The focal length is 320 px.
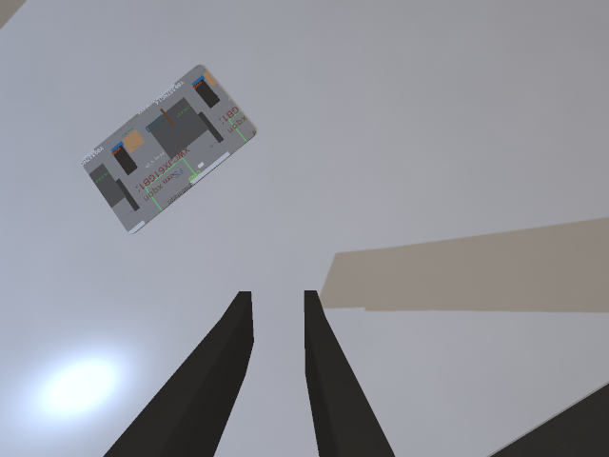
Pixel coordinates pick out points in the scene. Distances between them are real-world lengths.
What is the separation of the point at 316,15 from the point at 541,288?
0.175 metres

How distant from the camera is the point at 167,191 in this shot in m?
0.169

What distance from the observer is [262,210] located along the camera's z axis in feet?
0.534

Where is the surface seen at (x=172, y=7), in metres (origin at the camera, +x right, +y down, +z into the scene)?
(-0.076, -0.128, 0.185)

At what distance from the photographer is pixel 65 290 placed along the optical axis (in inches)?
6.66

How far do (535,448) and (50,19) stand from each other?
1203 millimetres

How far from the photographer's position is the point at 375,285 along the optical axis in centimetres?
15.1

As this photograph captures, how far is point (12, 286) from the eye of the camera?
17.3 centimetres

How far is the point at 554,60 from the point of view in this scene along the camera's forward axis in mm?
156

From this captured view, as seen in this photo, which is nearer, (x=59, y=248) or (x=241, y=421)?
(x=241, y=421)

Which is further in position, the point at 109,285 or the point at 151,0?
the point at 151,0

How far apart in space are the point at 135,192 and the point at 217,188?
45 mm

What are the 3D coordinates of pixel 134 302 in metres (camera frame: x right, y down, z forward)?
(-0.086, 0.038, 0.164)

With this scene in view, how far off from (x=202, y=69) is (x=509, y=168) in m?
0.166

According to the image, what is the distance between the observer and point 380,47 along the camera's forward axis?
0.167 metres

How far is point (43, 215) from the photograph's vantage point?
0.177 m
